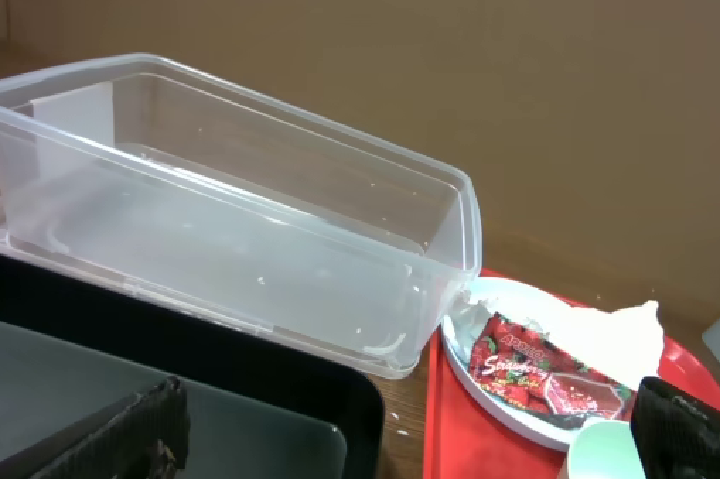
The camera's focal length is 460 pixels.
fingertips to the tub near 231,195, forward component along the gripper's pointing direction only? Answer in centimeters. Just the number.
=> 17.2
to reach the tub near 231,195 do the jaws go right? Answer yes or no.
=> no
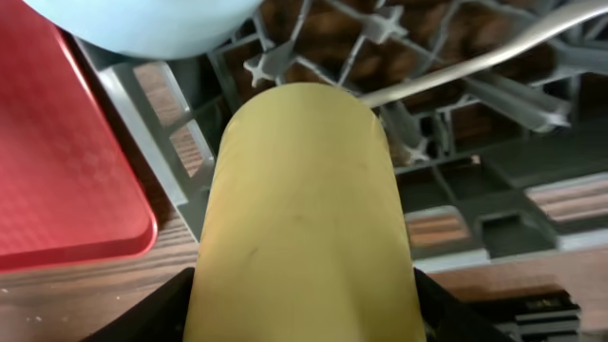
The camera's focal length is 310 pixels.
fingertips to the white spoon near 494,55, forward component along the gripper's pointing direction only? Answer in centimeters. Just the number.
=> 8.5
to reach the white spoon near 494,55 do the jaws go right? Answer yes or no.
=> yes
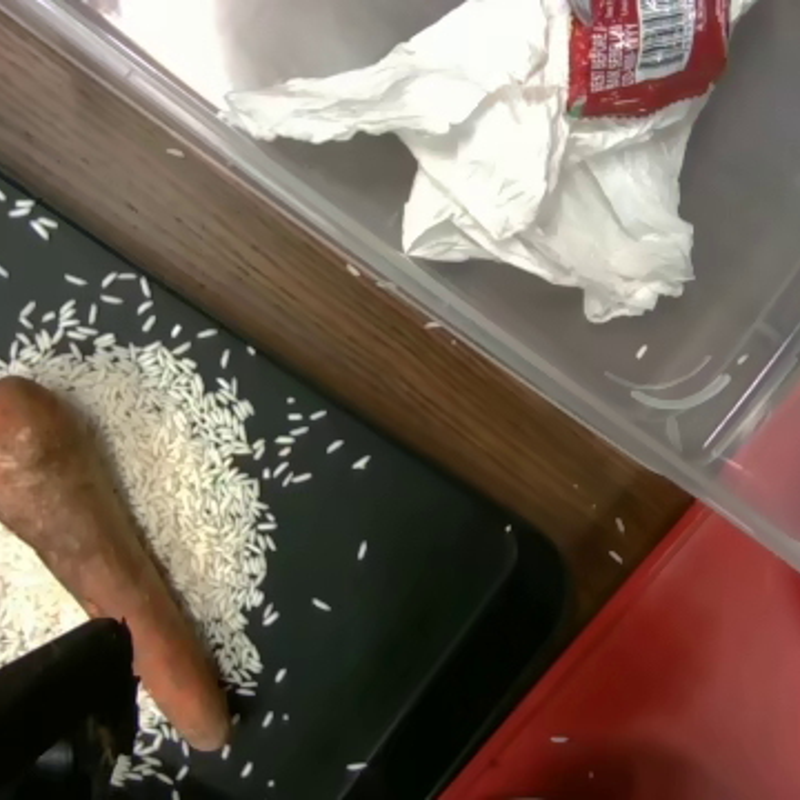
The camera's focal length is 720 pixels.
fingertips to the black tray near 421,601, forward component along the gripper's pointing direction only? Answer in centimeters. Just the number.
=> 14.3
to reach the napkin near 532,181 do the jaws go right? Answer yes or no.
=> yes
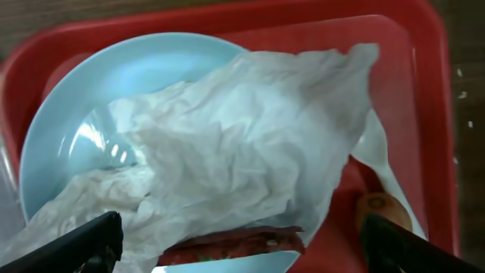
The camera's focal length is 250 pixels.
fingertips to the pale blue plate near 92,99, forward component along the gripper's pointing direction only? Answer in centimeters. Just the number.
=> 7.6
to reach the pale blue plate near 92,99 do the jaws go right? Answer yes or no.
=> no
